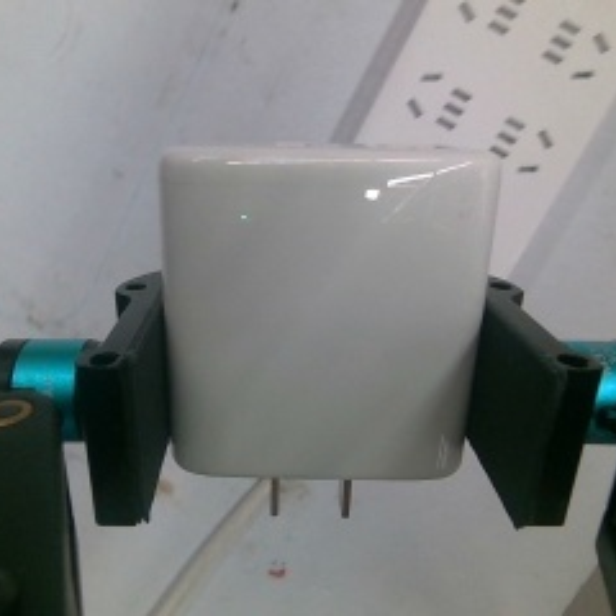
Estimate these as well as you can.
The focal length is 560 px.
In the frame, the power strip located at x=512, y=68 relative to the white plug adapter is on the right.
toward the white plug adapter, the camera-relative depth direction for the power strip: closer
